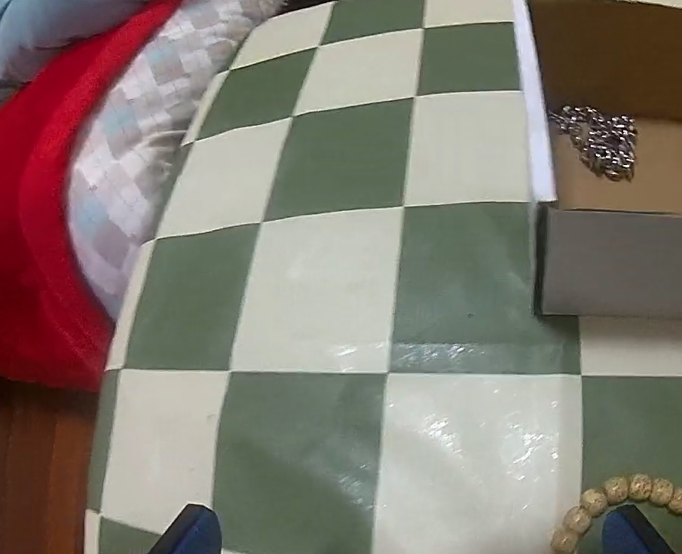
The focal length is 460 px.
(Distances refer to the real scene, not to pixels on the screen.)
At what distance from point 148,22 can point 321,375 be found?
426 mm

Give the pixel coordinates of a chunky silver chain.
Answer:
[600, 142]

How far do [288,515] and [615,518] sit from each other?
12.5 cm

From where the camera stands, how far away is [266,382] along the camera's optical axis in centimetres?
19.6

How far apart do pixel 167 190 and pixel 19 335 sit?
33.1cm

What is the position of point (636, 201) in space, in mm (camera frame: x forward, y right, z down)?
(174, 127, -40)

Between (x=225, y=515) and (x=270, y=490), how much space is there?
2.6 centimetres

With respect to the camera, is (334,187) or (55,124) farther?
(55,124)

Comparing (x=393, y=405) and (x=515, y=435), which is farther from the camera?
(x=393, y=405)

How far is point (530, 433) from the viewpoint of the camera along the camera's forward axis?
148mm

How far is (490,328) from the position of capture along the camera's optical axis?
172mm

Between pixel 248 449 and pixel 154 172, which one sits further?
pixel 154 172

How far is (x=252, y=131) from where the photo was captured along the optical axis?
0.932 feet

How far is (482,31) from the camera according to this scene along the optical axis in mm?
265

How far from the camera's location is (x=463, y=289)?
0.184 metres

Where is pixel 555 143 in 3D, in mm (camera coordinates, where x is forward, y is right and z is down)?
(200, 99, -69)

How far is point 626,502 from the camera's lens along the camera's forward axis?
4.82 inches

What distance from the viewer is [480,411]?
0.158m
